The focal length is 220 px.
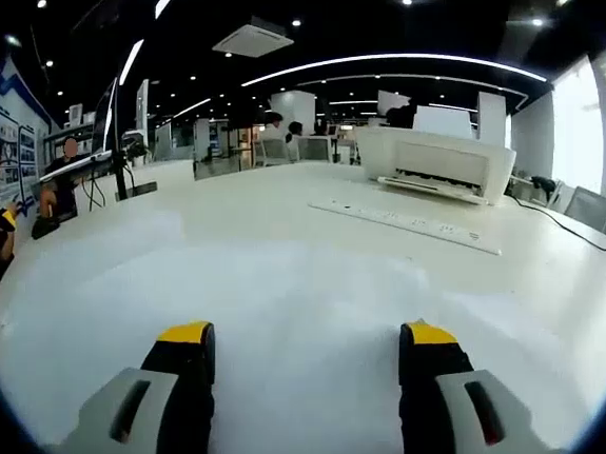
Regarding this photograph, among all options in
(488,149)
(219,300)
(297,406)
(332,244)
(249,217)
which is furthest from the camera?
(488,149)

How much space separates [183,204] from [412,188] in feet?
1.562

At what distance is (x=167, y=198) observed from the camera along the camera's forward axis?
0.432 metres

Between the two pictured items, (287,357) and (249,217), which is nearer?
(287,357)

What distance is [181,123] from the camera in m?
4.480

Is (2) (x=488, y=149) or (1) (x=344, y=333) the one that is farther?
(2) (x=488, y=149)

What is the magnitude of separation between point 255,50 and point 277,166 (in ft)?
10.557

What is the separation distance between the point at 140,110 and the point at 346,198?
3707mm

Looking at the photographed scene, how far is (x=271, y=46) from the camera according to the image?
2.566m

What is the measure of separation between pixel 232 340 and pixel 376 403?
84 mm

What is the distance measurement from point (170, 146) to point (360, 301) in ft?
12.675

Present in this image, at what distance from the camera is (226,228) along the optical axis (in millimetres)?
271

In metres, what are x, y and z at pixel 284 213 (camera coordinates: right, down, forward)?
(-0.028, -0.020, 0.325)

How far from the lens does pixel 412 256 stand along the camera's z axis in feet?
0.654

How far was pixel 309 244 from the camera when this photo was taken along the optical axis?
226 mm

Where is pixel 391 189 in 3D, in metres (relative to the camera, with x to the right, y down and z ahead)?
(0.210, -0.090, 0.492)

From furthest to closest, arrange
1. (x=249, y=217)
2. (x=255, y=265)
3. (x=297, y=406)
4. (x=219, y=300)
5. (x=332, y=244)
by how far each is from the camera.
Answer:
1. (x=249, y=217)
2. (x=332, y=244)
3. (x=255, y=265)
4. (x=219, y=300)
5. (x=297, y=406)

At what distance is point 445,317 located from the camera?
0.385ft

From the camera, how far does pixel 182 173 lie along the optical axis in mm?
1771

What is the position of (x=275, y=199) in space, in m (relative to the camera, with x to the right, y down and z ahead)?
(-0.049, -0.049, 0.394)

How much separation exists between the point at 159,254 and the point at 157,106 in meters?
6.276

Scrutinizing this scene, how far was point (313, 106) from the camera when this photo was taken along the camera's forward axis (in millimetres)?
5209

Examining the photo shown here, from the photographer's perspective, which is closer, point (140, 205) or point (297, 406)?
point (297, 406)
